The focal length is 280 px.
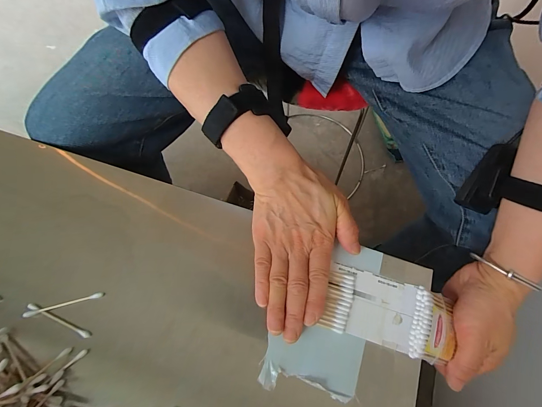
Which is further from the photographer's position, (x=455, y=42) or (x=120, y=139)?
(x=120, y=139)

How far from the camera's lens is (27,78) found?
1.083 m

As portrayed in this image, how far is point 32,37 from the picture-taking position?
1.148 m

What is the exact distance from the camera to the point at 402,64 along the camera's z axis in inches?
12.37

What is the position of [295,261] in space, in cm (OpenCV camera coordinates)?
(2.4, 5.7, 27.8)

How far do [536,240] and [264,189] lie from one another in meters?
0.246

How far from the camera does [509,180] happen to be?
27.7 centimetres

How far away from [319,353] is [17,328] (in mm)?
296

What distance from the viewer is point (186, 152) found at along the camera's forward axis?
85.5 centimetres

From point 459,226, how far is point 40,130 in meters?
0.553

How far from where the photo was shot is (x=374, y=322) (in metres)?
0.274

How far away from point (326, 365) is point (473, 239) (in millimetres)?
251

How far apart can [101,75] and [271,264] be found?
0.308m

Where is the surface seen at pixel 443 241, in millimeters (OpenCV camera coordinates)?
(259, 56, 421)

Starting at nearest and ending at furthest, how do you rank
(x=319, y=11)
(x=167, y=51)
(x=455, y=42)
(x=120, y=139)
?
1. (x=319, y=11)
2. (x=167, y=51)
3. (x=455, y=42)
4. (x=120, y=139)

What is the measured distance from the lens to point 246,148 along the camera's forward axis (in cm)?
27.5

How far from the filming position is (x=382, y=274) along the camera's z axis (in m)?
0.291

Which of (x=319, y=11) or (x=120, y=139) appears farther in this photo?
(x=120, y=139)

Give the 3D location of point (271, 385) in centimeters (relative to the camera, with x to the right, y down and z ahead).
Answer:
(0.0, 16.2, 25.5)

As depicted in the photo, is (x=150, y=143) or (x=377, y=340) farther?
(x=150, y=143)

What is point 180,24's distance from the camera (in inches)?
9.96

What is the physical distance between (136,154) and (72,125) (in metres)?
0.085

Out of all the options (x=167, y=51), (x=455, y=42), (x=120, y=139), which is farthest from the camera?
(x=120, y=139)
